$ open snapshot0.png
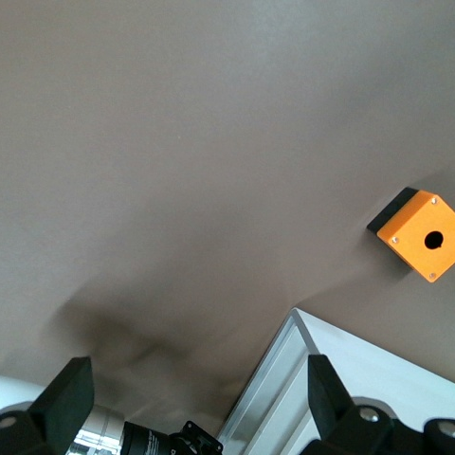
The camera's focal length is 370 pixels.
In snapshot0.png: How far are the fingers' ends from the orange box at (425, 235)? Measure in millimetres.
336 millimeters.
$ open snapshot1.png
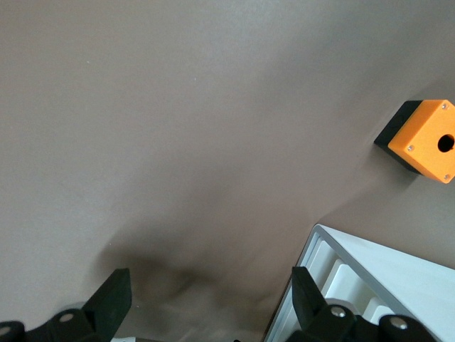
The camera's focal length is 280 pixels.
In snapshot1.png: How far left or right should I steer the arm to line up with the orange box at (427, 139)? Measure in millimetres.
Right 244 millimeters.
